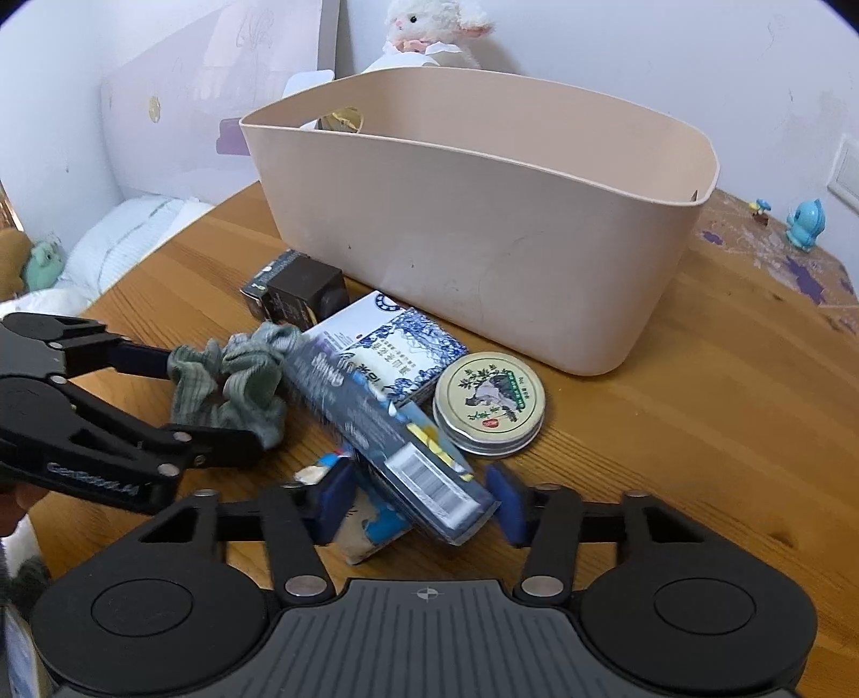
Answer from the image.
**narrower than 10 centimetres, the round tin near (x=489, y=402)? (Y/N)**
Y.

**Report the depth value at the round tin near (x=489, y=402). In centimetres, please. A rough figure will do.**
19 centimetres.

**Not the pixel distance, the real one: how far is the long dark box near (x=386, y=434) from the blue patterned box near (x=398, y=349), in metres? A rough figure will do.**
0.07 metres.

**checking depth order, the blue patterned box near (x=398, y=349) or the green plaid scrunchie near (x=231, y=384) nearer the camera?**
The green plaid scrunchie.

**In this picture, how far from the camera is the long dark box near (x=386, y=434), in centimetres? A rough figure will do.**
15 centimetres.

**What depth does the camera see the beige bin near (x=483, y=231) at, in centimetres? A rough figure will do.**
16 centimetres.

